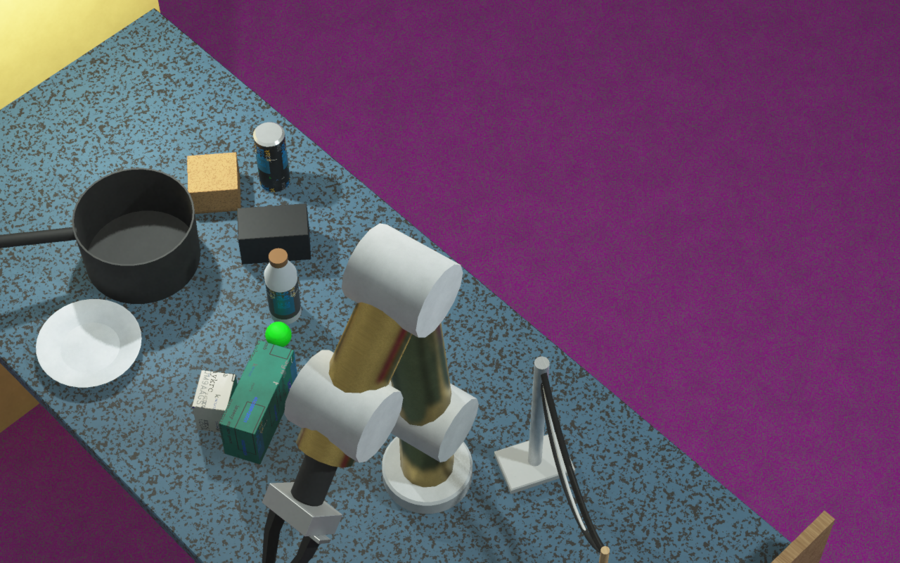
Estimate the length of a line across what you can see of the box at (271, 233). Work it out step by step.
Real span ≈ 11.8 cm
Edge pixels: (237, 236), (309, 231)
Apparent span = √((309 − 237)² + (236 − 231)²) = 72 px
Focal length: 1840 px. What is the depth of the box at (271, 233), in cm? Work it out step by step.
Depth = focal length × real span / apparent span = 1840 × 11.8 / 72 = 301.6 cm
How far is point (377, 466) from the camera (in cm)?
288.5
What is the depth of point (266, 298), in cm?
306.6
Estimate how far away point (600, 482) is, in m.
2.869
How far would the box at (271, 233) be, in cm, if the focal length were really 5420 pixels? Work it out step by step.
Depth = focal length × real span / apparent span = 5420 × 11.8 / 72 = 888.3 cm
